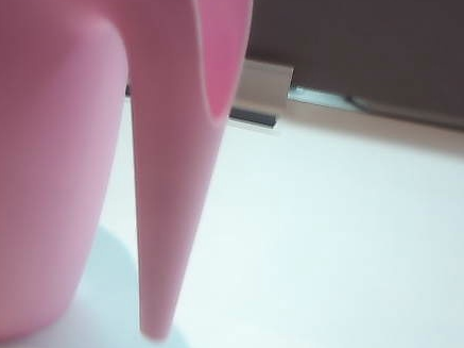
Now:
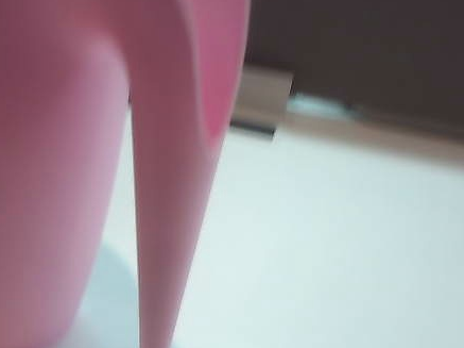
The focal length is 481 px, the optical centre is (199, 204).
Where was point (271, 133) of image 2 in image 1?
[271, 125]
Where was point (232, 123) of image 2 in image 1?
[232, 113]
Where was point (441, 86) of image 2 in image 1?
[442, 77]
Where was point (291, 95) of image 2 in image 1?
[291, 87]
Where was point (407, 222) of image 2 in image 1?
[410, 209]
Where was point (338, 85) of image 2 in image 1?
[338, 76]
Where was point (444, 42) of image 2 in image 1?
[445, 31]
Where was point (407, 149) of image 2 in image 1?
[408, 140]
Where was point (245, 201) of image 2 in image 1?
[246, 188]
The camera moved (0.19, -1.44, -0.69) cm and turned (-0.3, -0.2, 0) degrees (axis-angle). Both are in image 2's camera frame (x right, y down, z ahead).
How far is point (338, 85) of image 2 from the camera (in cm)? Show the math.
Same point in image 1: (338, 76)
Lens distortion: small
Without the rotation = (338, 76) rotated by (0.3, 0.2, 0) degrees = (340, 73)
Shift in y = 73 - 85 = -12 px
Pixels from centre = 73 - 204 = -131 px
Depth = (focal length * move down - pixels from centre * move ahead) / shift = (481 * (-1.44) - (-131) * (-0.69)) / (-12) = (-692.64 - 90.39) / (-12) = -783.03 / (-12) = 65.3 cm
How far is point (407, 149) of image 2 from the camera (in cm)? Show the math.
Same point in image 1: (408, 140)
Lens distortion: small
Without the rotation = (408, 140) rotated by (0.3, 0.2, 0) degrees = (410, 137)
Shift in y = 137 - 149 = -12 px
Pixels from centre = 137 - 204 = -67 px
Depth = (focal length * move down - pixels from centre * move ahead) / shift = (481 * (-1.44) - (-67) * (-0.69)) / (-12) = (-692.64 - 46.23) / (-12) = -738.87 / (-12) = 61.6 cm
